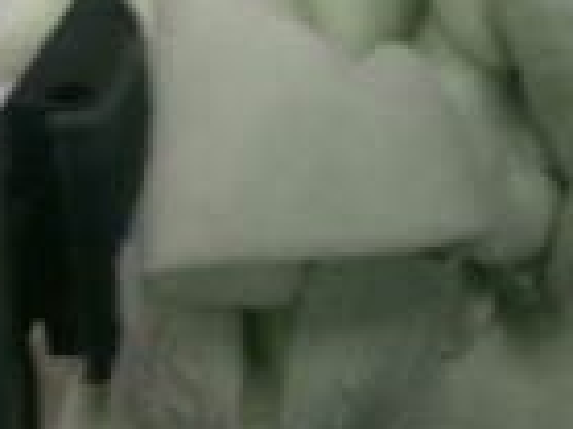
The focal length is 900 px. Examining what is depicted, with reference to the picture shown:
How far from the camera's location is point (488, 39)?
77 millimetres

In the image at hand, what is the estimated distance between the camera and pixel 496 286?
8.7 cm

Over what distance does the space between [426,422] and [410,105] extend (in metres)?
0.033

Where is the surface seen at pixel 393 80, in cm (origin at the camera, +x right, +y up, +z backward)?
(0.9, 1.1, -7.3)

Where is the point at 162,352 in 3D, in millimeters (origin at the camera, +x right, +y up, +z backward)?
(-10, -11, -78)

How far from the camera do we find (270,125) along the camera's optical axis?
71mm

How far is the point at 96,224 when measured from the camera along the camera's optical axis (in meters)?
0.074

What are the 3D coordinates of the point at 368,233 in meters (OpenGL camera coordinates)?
(0.007, -0.001, -0.071)

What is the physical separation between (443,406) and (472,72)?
0.033 m

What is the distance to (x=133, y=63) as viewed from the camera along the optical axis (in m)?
0.077

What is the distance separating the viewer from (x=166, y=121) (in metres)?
0.073

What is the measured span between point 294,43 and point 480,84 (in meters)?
0.018

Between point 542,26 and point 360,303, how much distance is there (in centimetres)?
2.8

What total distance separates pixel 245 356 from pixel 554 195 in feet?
0.103

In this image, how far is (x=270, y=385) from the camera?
0.078 m

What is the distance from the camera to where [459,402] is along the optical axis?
8.8 centimetres

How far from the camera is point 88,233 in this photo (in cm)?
7.5
